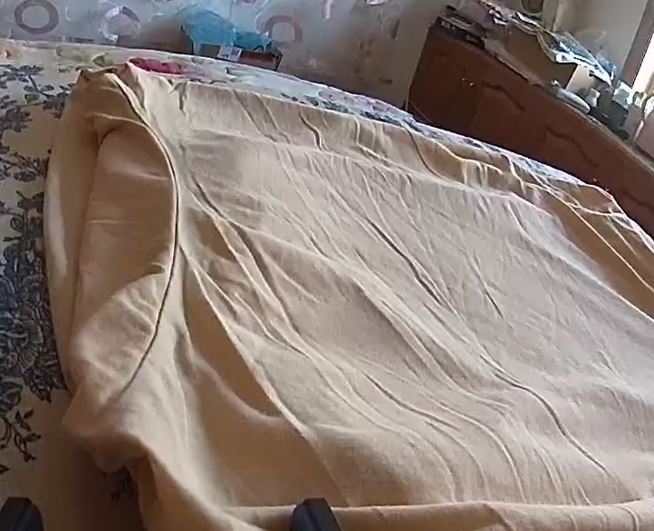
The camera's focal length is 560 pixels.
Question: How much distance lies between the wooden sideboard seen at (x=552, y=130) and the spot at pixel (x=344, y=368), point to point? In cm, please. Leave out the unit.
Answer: 178.8

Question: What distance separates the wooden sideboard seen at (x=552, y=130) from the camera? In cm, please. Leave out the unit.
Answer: 171.7

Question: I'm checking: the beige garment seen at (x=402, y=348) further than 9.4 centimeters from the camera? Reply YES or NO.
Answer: YES

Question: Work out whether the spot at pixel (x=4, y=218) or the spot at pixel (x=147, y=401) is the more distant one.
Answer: spot at pixel (x=4, y=218)

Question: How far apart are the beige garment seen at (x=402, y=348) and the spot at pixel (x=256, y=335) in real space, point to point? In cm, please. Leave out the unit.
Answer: 6.0

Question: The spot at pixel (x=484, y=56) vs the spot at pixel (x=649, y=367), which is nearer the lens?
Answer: spot at pixel (x=649, y=367)

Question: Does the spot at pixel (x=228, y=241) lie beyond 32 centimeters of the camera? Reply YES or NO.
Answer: NO

